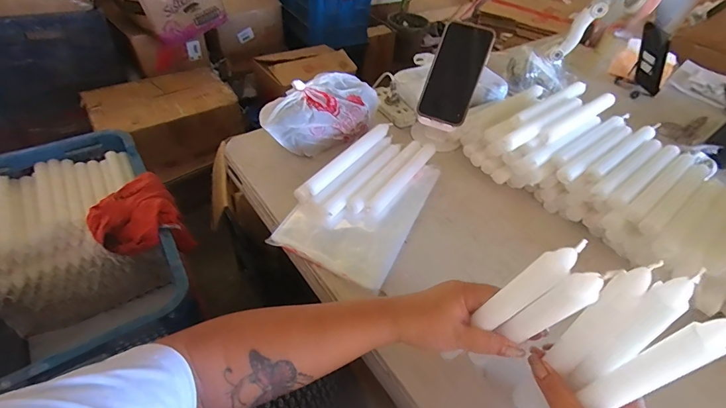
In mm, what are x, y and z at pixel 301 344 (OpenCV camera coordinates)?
(-57, 130, 344)

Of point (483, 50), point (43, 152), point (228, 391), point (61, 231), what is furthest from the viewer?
point (43, 152)

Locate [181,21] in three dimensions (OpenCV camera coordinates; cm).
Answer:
(-64.4, -64.9, 132.1)

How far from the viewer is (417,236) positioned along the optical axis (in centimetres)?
52.0

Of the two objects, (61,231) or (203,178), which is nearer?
(61,231)

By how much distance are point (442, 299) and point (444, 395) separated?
0.383 ft

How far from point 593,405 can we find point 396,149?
1.405ft

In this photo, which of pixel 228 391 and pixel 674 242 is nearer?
pixel 228 391

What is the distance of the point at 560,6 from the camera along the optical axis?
1.604 metres

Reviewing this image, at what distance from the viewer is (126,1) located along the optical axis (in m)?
1.212

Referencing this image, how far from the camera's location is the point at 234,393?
0.329m

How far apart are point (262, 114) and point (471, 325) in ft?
1.416

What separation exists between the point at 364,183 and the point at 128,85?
1.138 meters

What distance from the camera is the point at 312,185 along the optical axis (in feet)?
1.722

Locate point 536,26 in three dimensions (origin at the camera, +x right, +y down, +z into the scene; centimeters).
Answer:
(66.7, -68.4, 142.9)

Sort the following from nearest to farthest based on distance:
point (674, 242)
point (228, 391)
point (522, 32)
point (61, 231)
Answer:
point (228, 391) < point (674, 242) < point (61, 231) < point (522, 32)

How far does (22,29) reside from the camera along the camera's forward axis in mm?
1080

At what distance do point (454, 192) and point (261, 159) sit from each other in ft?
1.022

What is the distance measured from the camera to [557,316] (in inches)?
11.20

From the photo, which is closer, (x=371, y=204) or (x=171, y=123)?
(x=371, y=204)

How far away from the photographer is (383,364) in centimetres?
40.2

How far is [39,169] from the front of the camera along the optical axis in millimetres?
777

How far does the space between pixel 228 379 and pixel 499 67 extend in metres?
0.878
